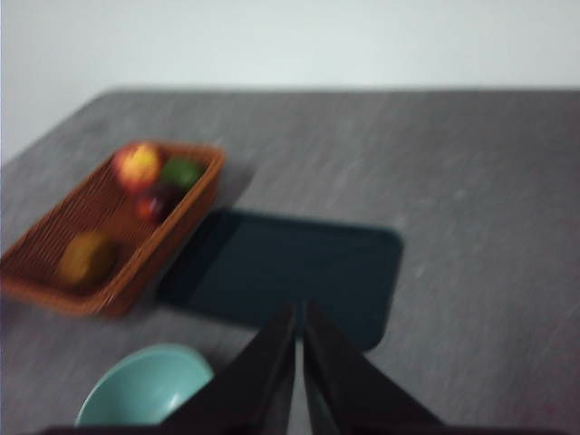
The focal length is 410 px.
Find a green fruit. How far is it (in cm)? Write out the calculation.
Position in the image: (182, 172)
Edges: (177, 186), (186, 159)
Span in the image = sqrt((186 - 177)^2 + (186 - 159)^2) = 28 px
Actual span: about 3.9 cm
Distance from the camera = focal length * actual span / span in the image = 410 * 3.9 / 28 = 57.1 cm
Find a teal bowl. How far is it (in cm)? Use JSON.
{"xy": [151, 381], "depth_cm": 38.7}
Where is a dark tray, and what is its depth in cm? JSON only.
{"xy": [246, 263], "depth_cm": 49.6}
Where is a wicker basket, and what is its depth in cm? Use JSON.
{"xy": [97, 206], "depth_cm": 59.2}
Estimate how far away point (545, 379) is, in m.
0.345
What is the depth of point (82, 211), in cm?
57.5
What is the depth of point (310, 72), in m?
0.766
